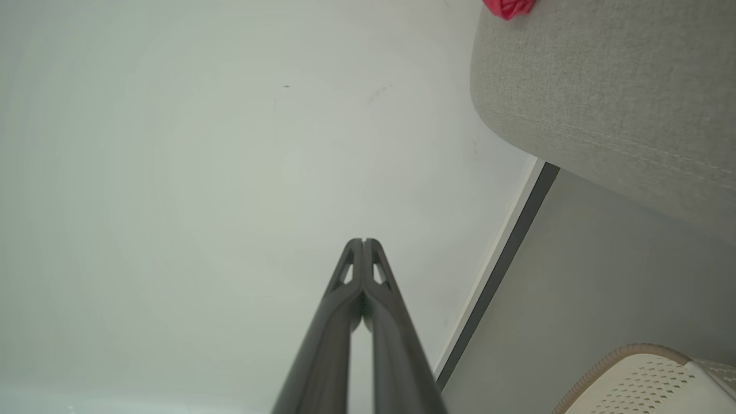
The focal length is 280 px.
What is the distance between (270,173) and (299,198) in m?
0.075

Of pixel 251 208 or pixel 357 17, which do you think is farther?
pixel 251 208

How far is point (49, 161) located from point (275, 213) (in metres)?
0.425

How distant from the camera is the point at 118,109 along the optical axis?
19.39 inches

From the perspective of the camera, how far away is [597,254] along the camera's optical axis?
534 millimetres

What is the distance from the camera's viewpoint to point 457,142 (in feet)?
1.877

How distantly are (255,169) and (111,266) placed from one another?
0.407m

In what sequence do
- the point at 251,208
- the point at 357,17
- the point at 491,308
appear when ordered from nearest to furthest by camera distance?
the point at 357,17 < the point at 251,208 < the point at 491,308

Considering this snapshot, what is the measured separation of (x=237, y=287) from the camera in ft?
2.244

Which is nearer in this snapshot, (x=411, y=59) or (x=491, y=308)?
(x=411, y=59)

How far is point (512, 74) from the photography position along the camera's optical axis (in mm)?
278

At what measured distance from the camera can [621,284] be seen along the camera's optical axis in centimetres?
48.1

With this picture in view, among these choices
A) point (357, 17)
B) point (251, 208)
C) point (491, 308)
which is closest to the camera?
point (357, 17)

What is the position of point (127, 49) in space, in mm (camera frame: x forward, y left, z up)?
(456, 395, 298)

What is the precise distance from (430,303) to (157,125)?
71.2cm

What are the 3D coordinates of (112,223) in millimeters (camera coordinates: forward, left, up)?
(582, 529, 10)

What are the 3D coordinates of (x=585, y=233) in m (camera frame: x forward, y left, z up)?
(0.564, -0.446, -0.009)

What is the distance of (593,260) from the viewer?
542 mm

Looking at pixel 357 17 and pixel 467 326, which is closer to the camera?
pixel 357 17

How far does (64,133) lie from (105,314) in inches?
17.22

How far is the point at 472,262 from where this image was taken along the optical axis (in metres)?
0.702

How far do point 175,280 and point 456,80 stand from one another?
29.23 inches

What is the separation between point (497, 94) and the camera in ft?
1.028
